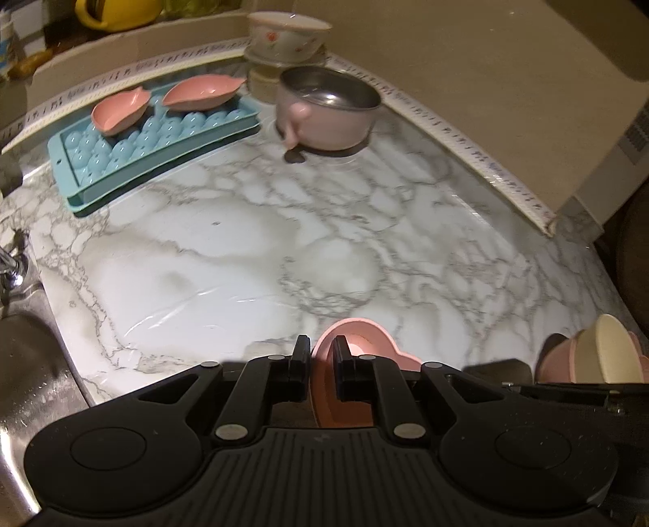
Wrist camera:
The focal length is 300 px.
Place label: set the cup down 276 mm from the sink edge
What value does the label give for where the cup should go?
The label gives 276 mm.
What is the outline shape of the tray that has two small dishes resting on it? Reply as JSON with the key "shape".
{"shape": "rectangular"}
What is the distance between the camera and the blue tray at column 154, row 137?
about 25.9 cm
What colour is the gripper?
The gripper is black.
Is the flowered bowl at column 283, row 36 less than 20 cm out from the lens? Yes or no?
no
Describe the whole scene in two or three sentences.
A black two-fingered gripper reaches over a marble-patterned counter and is at a pink dish near the bottom of the view. Toward the back are a tray with two small pink dishes on it, a pink cup with a metal inside, and a flowered bowl stacked on another container. Part of a metal sink shows on the left, and more cups lie on the right.
